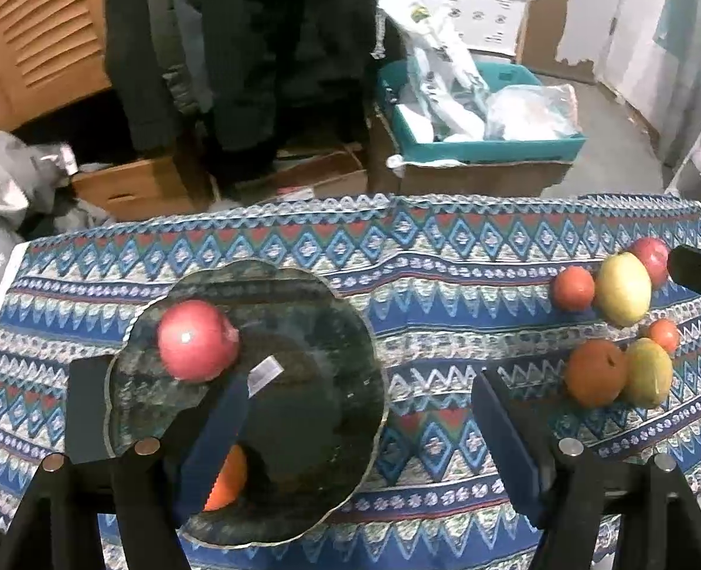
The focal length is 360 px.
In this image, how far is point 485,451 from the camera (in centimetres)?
25.1

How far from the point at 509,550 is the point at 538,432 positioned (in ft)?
0.730

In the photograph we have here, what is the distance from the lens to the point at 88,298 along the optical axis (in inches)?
13.66

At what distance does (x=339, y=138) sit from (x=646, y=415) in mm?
800

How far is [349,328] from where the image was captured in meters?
0.286

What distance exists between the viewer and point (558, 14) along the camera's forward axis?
1.095 metres

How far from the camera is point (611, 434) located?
0.850 feet

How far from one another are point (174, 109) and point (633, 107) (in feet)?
6.427

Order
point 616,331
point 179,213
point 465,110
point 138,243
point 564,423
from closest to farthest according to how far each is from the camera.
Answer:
point 564,423, point 616,331, point 138,243, point 465,110, point 179,213

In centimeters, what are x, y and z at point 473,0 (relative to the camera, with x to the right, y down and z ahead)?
(24.6, -57.5, 52.7)

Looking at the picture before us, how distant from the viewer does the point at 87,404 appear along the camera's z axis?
0.283 metres

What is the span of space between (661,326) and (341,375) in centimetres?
34.9

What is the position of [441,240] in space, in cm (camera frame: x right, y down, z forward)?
(9.2, -4.5, 35.4)

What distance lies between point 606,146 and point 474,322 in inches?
52.16

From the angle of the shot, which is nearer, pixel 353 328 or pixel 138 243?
pixel 353 328

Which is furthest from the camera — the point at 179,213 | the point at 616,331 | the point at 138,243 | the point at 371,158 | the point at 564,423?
the point at 179,213

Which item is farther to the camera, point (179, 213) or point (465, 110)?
point (179, 213)

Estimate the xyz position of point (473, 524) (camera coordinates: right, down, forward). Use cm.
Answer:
(9.0, 17.8, 21.2)

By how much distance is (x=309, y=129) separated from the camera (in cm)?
81.7

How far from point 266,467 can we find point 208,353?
10.6cm

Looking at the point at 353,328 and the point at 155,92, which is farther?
the point at 155,92

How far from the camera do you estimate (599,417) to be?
271mm

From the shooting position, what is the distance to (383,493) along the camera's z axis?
0.813 ft
